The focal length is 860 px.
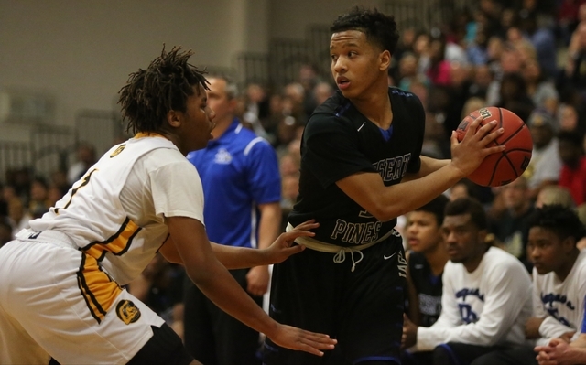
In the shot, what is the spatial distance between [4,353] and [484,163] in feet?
7.79

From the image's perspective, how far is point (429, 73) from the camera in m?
14.2

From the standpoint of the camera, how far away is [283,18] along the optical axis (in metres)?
19.6

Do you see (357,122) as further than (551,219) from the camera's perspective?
No

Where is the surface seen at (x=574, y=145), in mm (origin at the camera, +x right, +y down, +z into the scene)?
(3018, -393, 9258)

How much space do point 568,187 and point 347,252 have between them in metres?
5.50

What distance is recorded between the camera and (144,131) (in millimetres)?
3979

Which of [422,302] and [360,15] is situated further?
[422,302]

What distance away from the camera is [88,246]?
12.1 feet

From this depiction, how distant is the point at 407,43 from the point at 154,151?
1306cm

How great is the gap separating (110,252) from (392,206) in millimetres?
1309

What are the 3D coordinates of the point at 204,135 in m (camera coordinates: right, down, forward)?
(-0.41, -0.22, 4.02)

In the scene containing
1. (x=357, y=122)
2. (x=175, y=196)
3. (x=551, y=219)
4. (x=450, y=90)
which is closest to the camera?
(x=175, y=196)

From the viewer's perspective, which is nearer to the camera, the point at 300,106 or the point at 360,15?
the point at 360,15

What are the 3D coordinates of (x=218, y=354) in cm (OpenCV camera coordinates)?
(-53, 121, 608)

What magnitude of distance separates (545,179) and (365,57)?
5666 mm

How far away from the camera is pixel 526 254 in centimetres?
739

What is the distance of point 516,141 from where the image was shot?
13.6 feet

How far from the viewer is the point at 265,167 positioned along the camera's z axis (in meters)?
6.23

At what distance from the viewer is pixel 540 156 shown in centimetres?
972

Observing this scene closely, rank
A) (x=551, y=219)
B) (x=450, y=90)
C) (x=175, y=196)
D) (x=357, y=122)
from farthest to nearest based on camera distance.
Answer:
(x=450, y=90) > (x=551, y=219) > (x=357, y=122) > (x=175, y=196)

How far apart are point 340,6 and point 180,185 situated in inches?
660

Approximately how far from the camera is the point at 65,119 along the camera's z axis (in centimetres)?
1812
